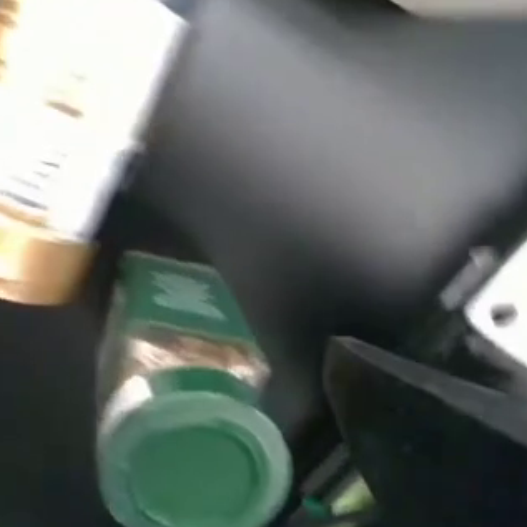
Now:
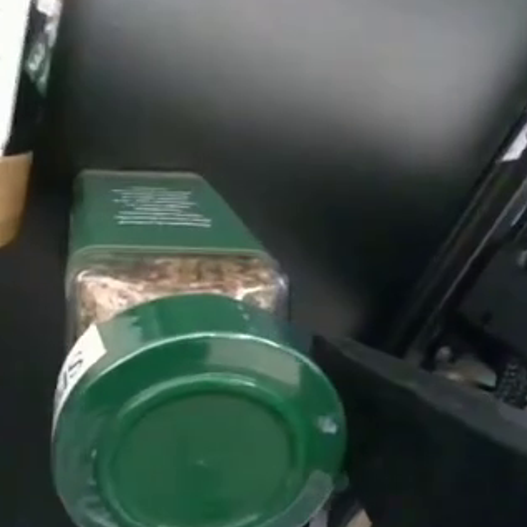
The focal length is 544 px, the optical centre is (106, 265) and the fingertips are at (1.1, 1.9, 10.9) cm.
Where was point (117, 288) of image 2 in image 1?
[150, 351]
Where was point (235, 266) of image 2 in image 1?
[236, 351]
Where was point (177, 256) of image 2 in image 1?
[197, 337]
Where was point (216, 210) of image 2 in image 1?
[227, 305]
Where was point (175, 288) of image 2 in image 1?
[188, 358]
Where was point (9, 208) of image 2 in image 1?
[74, 276]
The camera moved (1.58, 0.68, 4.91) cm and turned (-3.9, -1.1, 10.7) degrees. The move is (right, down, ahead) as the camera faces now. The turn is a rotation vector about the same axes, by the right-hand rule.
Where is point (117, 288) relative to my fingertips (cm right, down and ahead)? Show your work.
Same point in image 1: (150, 351)
Lens distortion: small
With the camera's turn undone = (150, 351) rotated by (3.9, 1.1, -10.7) degrees = (172, 303)
Parallax in x = 172 - 117 = 55 px
Pixels from centre = 172 - 106 = 66 px
Depth = (focal length * move right - pixels from centre * move ahead) / parallax = (544 * 1.58 - 66 * 4.91) / 55 = (859.52 - 324.06) / 55 = 535.46 / 55 = 9.7 cm
Right of the camera = (x - centre x) * depth / focal length = (117 - 106) * 9.7 / 544 = 0.2 cm
Down from the camera = (y - centre y) * depth / focal length = (288 - 265) * 9.7 / 544 = 0.4 cm
Offset = (right, down, depth) - fingertips = (0.2, 0.4, 9.7) - (1.1, 1.9, 10.9) = (-0.9, -1.5, -1.2) cm
Between the fingers? maybe
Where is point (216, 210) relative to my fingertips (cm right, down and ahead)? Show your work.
Same point in image 1: (227, 305)
Lens distortion: small
With the camera's turn undone = (227, 305) rotated by (3.9, 1.1, -10.7) degrees = (240, 244)
Parallax in y = 244 - 210 = 34 px
Pixels from centre = 244 - 265 = -21 px
Depth = (focal length * move down - pixels from centre * move ahead) / parallax = (544 * 0.68 - (-21) * 4.91) / 34 = (369.92 - (-103.11)) / 34 = 473.03 / 34 = 13.9 cm
Right of the camera = (x - centre x) * depth / focal length = (216 - 106) * 13.9 / 544 = 2.8 cm
Down from the camera = (y - centre y) * depth / focal length = (210 - 265) * 13.9 / 544 = -1.4 cm
Offset = (right, down, depth) - fingertips = (2.8, -1.4, 13.9) - (1.1, 1.9, 10.9) = (1.7, -3.3, 3.0) cm
Between the fingers? no
